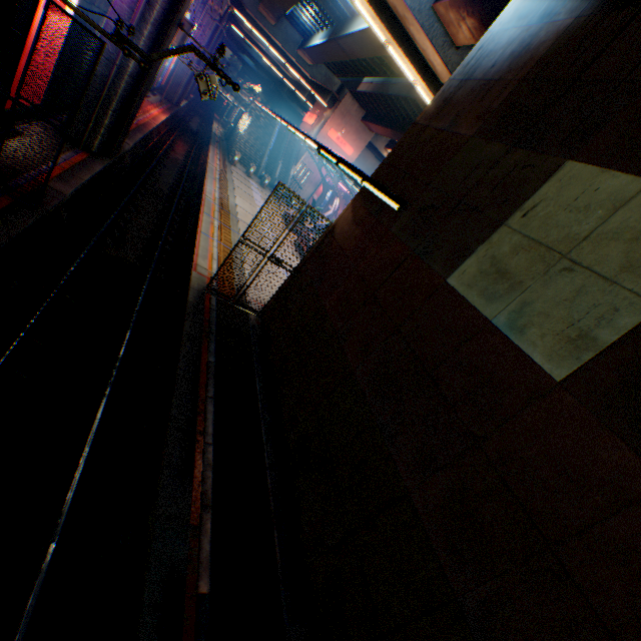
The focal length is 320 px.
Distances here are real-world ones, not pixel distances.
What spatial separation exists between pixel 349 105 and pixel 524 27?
4019 centimetres

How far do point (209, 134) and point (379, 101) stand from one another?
2403 centimetres

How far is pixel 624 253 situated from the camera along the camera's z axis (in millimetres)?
4668

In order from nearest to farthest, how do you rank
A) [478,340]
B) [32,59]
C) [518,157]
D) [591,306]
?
[591,306] → [478,340] → [518,157] → [32,59]

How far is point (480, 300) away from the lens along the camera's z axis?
241 inches

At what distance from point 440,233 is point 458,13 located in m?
11.9

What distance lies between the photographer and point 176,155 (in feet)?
92.7

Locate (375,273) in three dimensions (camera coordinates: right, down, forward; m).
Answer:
(1.52, -1.30, 8.91)

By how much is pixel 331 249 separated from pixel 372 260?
2534mm

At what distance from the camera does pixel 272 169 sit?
43.8m

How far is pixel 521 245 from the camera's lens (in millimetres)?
5945

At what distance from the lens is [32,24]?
7.38 m

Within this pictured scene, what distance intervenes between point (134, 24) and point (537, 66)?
1395cm

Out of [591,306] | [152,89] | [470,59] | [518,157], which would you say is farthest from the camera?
[152,89]

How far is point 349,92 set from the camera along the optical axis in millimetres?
42188

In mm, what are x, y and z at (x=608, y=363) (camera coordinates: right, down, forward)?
(3853, 570, 4289)

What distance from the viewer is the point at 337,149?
45.6m

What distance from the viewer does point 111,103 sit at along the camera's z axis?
13547 mm

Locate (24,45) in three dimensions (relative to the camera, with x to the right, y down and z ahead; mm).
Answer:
(-6958, -6464, 7535)

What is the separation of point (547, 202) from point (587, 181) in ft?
2.00

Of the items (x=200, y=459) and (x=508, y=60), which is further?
(x=508, y=60)

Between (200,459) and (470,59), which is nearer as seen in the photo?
(200,459)
